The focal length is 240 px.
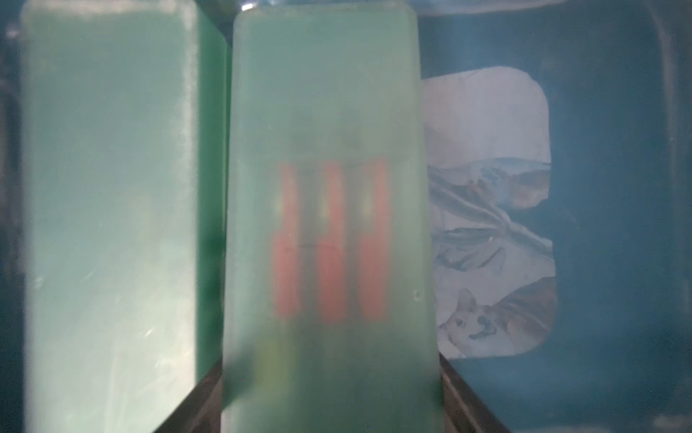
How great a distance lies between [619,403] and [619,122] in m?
0.131

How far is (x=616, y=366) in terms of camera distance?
0.400 feet

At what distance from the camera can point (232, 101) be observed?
82mm

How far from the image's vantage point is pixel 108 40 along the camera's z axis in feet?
0.297

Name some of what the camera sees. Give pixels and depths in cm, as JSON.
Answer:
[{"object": "green pencil case", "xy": [329, 112], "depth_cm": 8.3}]

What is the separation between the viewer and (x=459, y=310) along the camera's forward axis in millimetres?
120

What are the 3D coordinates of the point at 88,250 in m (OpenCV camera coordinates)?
(-0.089, 0.011, 0.087)

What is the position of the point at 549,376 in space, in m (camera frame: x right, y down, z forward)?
(0.107, 0.073, 0.121)

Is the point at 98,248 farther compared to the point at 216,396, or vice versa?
the point at 98,248

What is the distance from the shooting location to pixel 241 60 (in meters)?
0.083

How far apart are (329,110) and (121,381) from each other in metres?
0.115

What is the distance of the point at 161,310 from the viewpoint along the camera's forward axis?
3.40 inches

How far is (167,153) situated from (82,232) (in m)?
0.040

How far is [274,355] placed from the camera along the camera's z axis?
67 mm

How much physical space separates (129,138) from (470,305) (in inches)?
6.31

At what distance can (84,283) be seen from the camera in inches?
3.42

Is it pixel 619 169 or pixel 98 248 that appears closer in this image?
pixel 98 248

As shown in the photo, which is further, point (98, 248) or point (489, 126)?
point (489, 126)
